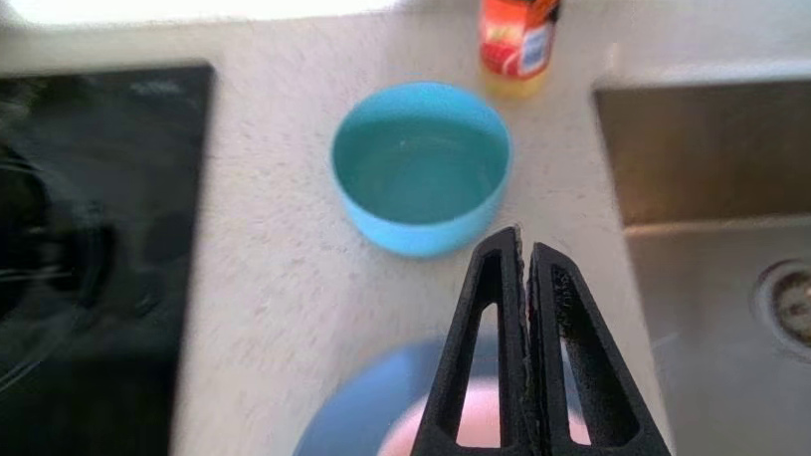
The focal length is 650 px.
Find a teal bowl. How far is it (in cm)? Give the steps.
Location: (421, 165)
Edges: (331, 170), (508, 170)
Apparent size = 508 - 331 = 177 px
Real size ~ 11.2 cm
Distance = focal length * real size / apparent size = 650 * 11.2 / 177 = 41.1 cm
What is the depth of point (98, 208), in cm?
42.2
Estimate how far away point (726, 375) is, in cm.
61.8
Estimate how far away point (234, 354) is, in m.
0.378
